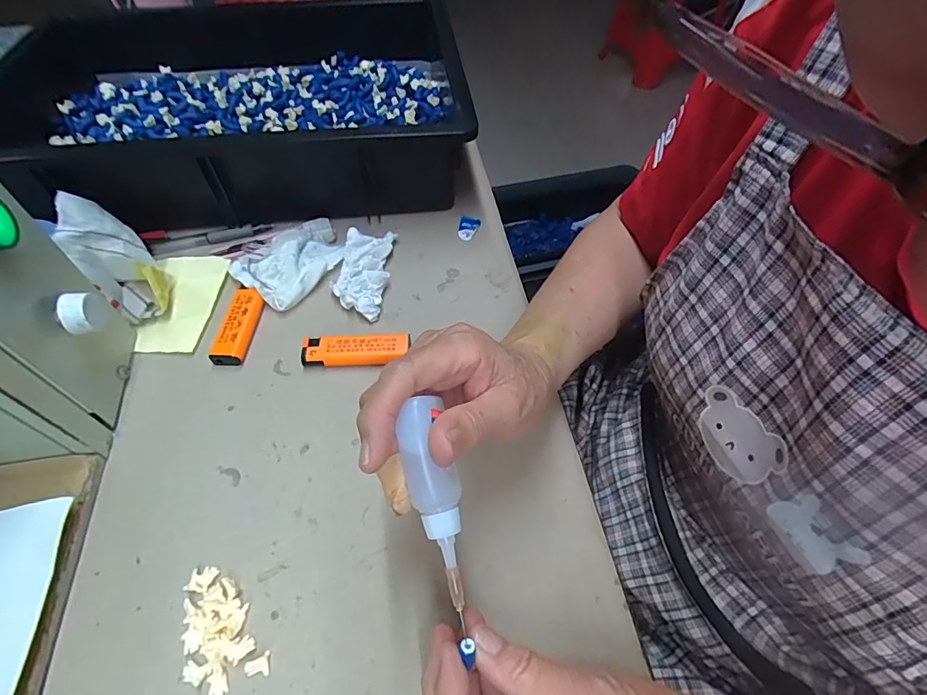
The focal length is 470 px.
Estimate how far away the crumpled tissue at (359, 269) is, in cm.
40.0
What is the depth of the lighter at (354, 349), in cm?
35.5
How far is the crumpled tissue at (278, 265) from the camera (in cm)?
40.9
